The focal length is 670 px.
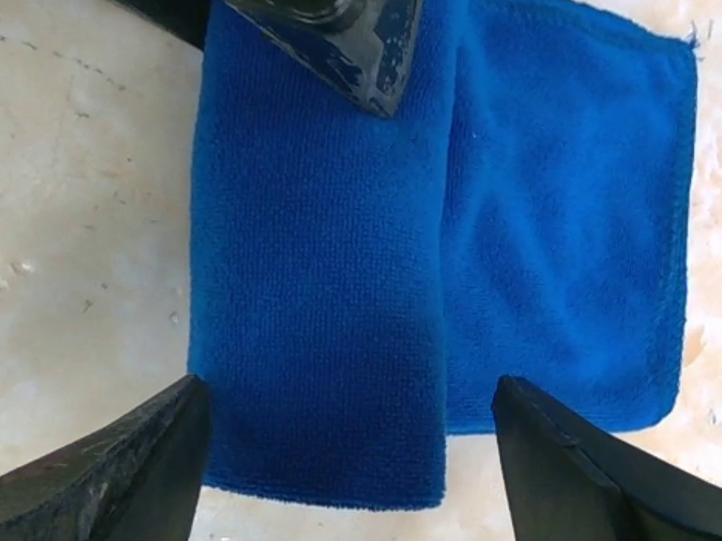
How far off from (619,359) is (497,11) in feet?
0.400

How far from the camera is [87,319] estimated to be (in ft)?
0.575

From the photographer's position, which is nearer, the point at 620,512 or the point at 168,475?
the point at 620,512

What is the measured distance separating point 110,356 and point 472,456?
0.400 feet

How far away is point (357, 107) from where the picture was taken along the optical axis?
0.159 m

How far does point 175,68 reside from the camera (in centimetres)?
18.2

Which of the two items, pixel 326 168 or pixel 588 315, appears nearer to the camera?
pixel 326 168

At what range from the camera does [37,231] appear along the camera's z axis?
0.557ft

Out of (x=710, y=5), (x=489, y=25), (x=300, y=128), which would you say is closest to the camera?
(x=300, y=128)

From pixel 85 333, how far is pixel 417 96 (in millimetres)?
105

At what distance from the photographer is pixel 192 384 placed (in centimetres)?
13.7

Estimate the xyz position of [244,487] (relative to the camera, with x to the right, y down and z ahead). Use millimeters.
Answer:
(-27, 51, 155)

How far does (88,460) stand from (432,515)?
151mm

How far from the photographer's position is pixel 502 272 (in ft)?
0.688

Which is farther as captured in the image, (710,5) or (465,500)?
(710,5)

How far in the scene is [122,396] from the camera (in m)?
0.180

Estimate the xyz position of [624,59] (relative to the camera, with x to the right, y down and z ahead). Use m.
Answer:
(0.088, -0.071, 0.224)

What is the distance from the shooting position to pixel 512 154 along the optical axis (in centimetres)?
20.9

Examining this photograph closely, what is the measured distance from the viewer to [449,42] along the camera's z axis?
172 millimetres

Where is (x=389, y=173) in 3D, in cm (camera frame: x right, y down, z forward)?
(0.7, -2.3, 16.1)

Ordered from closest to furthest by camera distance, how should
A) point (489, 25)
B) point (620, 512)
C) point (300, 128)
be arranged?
1. point (620, 512)
2. point (300, 128)
3. point (489, 25)

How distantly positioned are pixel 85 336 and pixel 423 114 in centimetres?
10.4

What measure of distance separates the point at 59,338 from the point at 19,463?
0.110ft
